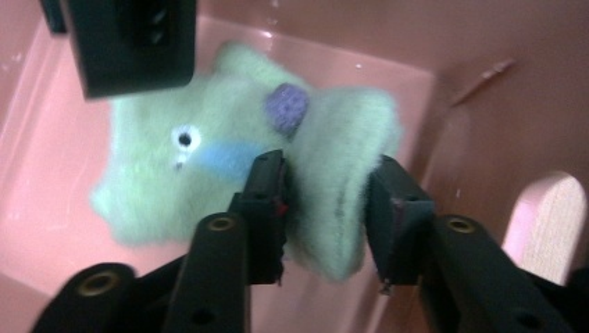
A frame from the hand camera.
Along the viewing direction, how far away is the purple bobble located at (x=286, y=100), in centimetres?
about 10.2 cm

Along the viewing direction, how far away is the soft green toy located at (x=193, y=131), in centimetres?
about 9.9 cm

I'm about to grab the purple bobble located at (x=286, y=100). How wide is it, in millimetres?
about 14 mm

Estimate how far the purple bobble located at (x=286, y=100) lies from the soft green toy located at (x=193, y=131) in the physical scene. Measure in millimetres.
about 32 mm

